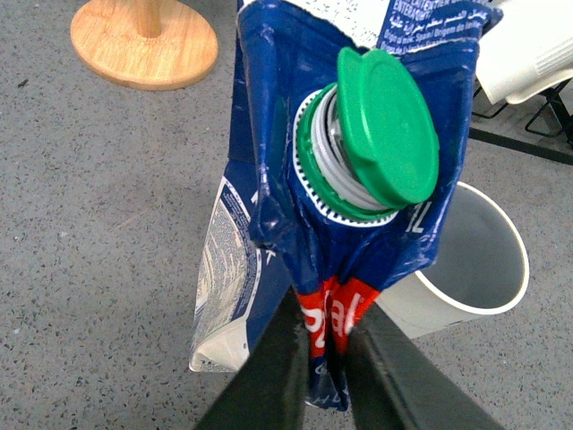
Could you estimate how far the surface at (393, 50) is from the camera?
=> 3.5 inches.
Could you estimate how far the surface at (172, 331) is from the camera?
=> 8.7 inches.
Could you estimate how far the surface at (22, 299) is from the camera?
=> 8.2 inches.
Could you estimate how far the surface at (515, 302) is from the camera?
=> 7.0 inches.
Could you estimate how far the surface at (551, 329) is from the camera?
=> 12.0 inches.
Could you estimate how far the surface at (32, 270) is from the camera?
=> 8.5 inches.
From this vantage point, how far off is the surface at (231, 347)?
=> 5.1 inches.
